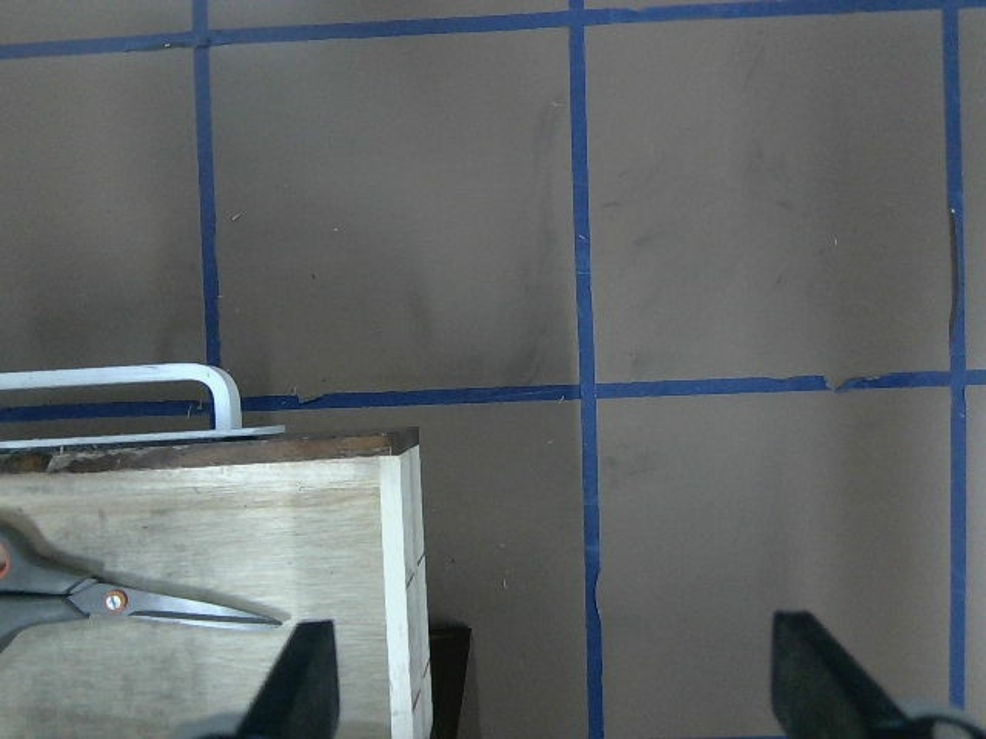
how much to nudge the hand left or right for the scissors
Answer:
23.3 cm left
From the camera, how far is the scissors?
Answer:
34.5 cm
